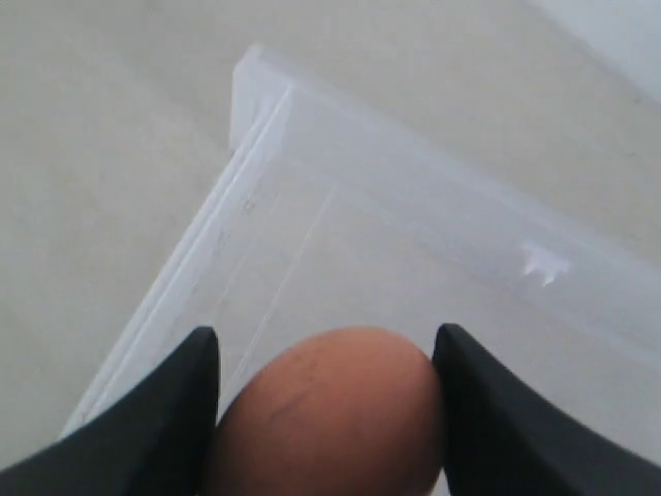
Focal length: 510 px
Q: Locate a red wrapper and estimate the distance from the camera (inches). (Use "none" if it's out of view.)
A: none
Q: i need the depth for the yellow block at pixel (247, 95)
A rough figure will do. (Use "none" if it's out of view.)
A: none
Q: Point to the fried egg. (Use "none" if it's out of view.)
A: none
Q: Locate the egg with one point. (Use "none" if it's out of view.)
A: (326, 425)
